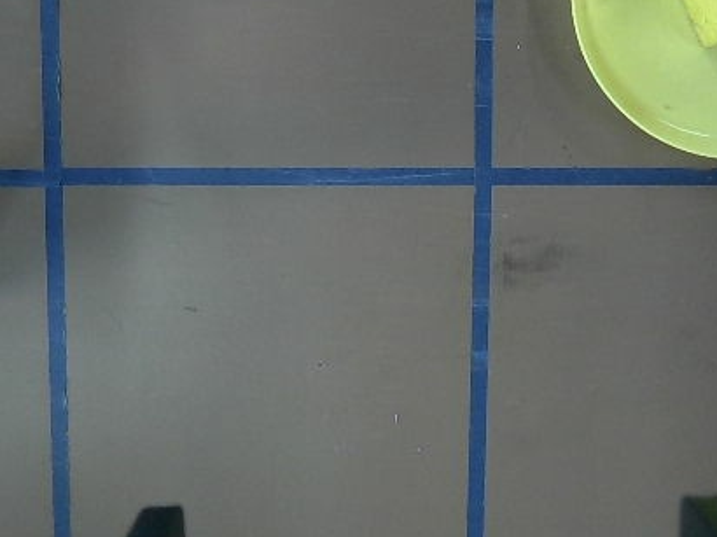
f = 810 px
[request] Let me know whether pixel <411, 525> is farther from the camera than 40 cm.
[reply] yes
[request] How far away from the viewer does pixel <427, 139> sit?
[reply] 45 cm
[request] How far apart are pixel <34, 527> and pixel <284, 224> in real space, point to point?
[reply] 23 cm
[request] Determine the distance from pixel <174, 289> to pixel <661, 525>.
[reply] 32 cm
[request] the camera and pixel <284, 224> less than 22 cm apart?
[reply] no
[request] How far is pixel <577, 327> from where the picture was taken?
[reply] 47 cm
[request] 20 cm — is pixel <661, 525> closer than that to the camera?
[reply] no
